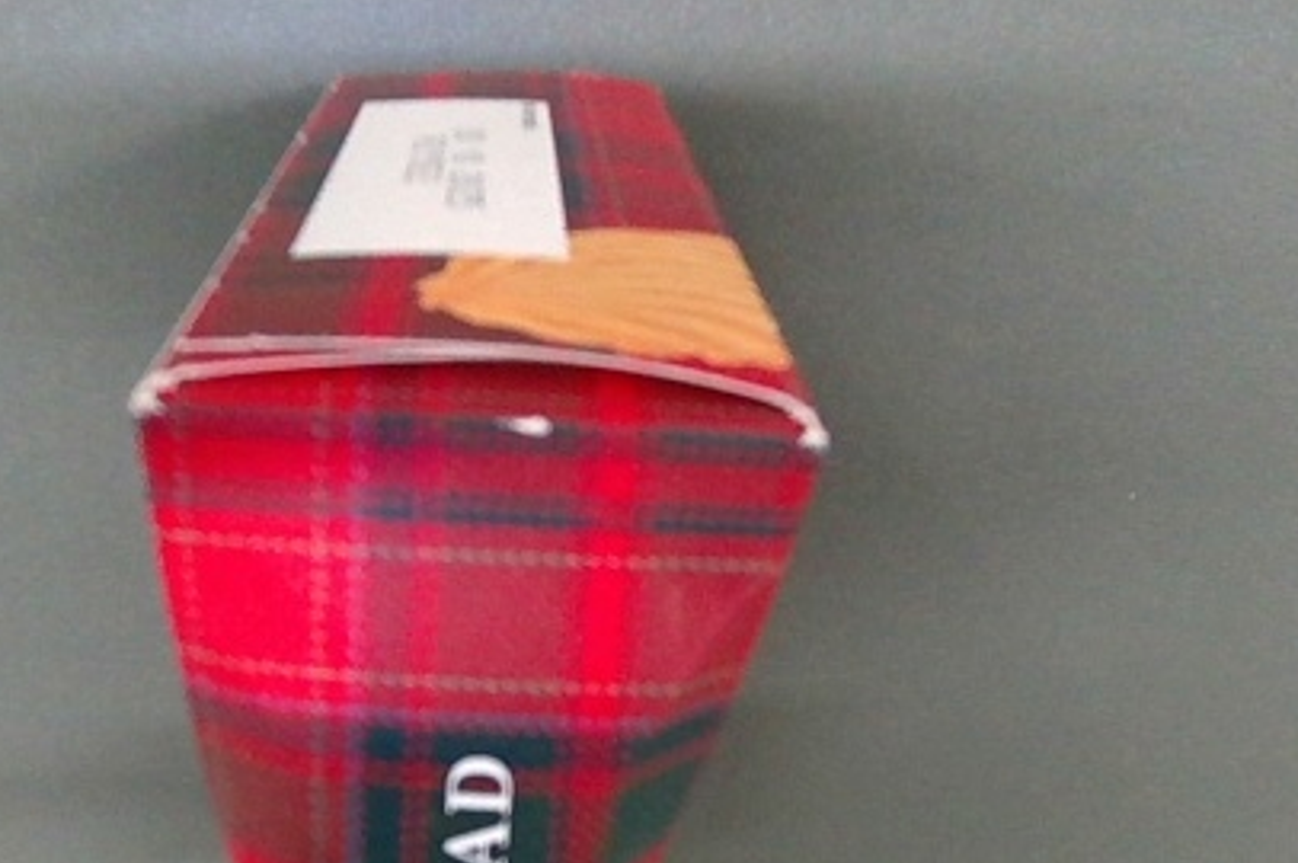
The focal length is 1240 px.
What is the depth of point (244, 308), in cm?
7.8
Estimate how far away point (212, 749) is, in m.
0.083
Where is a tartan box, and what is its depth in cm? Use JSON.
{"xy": [481, 487], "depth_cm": 7.1}
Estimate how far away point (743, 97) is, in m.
0.165
